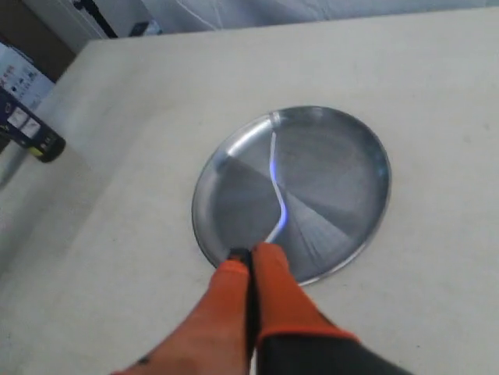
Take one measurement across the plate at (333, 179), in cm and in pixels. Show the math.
True size ≈ 23.8 cm
Edges: (201, 172), (385, 210)
Apparent size = √((385 - 201)² + (210 - 172)²) = 188 px
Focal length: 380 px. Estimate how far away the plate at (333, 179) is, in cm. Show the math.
Distance = focal length · true size / apparent size = 380 · 23.8 / 188 = 48.1 cm
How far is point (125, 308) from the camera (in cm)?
46.1
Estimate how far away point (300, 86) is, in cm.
54.5
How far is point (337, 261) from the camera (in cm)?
38.7
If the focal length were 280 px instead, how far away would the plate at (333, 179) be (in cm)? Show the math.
Distance = focal length · true size / apparent size = 280 · 23.8 / 188 = 35.4 cm
